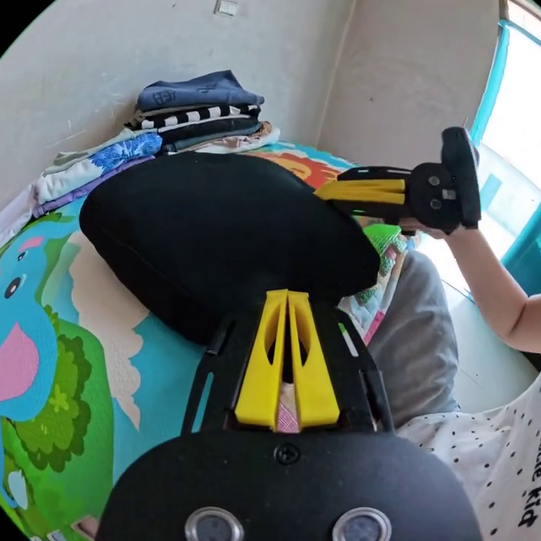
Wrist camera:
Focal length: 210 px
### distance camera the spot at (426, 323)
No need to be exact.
11 in.

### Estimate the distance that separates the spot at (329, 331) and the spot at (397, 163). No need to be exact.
65 in.

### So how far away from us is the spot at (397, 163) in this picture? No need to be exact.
48 in.

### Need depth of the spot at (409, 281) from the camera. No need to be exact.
13 in.

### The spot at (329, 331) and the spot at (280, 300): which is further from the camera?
The spot at (280, 300).

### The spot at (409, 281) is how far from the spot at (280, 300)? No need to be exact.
13 in.

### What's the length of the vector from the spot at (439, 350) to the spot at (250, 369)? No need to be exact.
15 in.

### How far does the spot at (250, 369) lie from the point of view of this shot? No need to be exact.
3 in.

